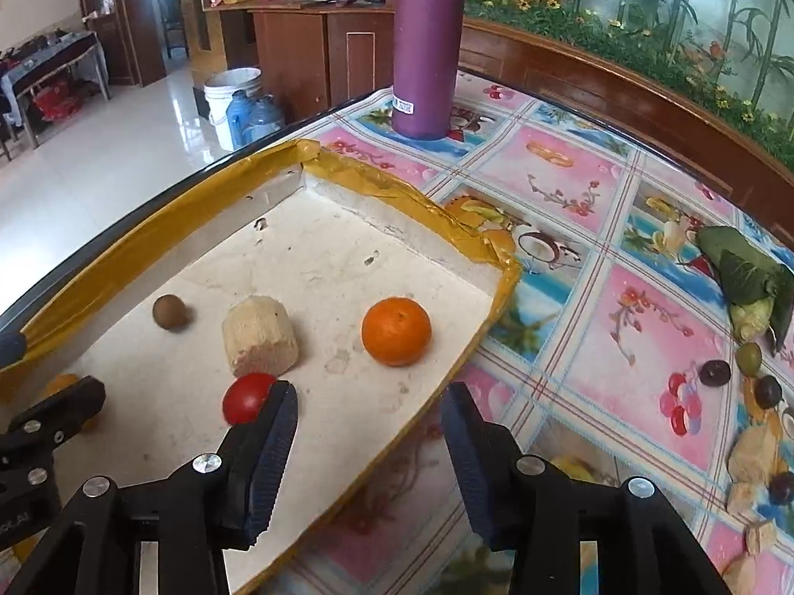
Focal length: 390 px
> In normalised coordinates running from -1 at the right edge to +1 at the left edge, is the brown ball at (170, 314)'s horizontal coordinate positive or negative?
Positive
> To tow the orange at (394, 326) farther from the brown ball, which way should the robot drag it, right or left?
Right
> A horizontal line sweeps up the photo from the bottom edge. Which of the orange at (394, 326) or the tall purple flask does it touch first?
The orange
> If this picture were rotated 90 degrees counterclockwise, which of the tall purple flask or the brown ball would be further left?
The tall purple flask
